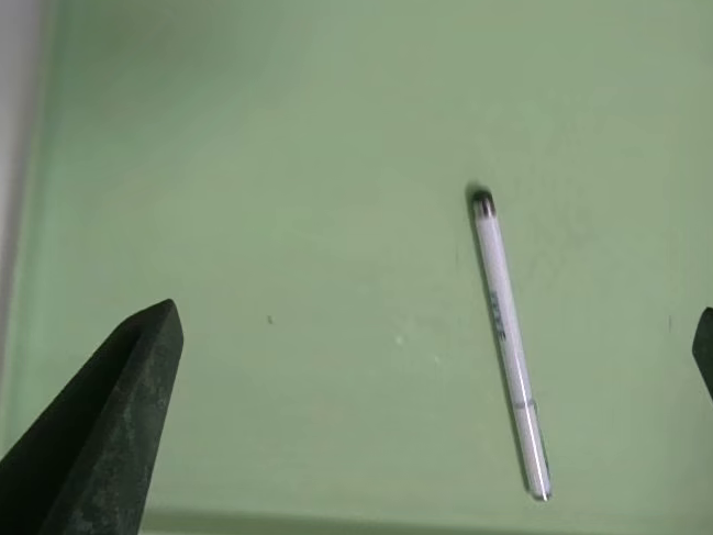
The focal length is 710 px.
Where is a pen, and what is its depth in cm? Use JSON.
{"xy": [510, 344], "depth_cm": 30.2}
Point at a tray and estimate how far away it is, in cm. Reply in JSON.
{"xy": [142, 110], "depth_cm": 24.5}
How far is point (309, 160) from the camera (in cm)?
26.6
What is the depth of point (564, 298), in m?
0.31
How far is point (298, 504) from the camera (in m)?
0.29
